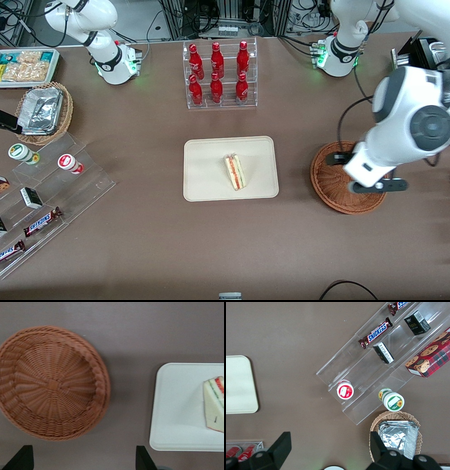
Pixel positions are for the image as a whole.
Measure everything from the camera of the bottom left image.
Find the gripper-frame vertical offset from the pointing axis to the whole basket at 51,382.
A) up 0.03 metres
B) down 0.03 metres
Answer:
A
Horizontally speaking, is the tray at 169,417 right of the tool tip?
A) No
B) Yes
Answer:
B
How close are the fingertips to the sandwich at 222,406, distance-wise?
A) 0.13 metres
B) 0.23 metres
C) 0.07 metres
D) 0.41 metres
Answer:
D
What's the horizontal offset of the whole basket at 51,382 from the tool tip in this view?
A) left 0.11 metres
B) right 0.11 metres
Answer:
A
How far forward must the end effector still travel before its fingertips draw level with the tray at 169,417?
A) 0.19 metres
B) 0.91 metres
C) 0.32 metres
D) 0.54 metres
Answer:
C
